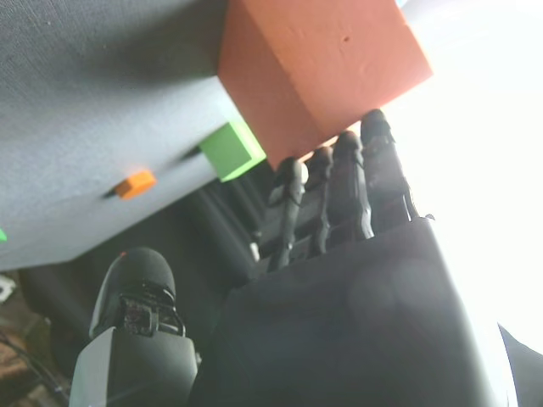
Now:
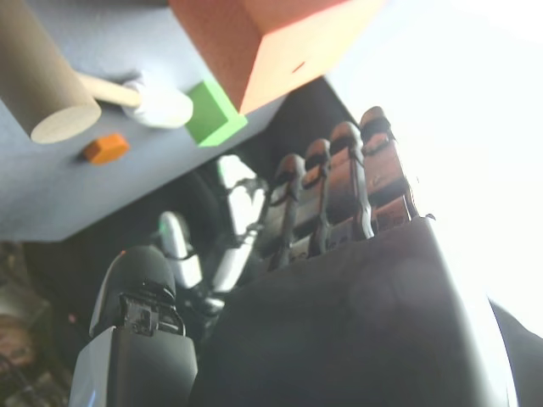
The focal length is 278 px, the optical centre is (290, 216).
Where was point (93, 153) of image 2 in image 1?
[124, 191]
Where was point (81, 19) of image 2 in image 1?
[145, 96]
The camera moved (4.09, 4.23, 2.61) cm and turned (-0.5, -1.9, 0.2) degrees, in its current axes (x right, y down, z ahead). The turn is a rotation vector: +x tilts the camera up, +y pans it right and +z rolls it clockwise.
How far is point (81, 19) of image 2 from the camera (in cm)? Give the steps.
In image 1: (145, 96)
Lens distortion: small
Corrected for the turn = (145, 96) rotated by (0.5, 1.9, -0.2) degrees = (156, 96)
Disparity in y = 96 - 19 = 77 px
Pixels from centre = 96 - 216 = -120 px
Depth = (focal length * move down - pixels from centre * move ahead) / disparity = (278 * 4.23 - (-120) * 2.61) / 77 = (1175.94 - (-313.2)) / 77 = 1489.14 / 77 = 19.3 cm
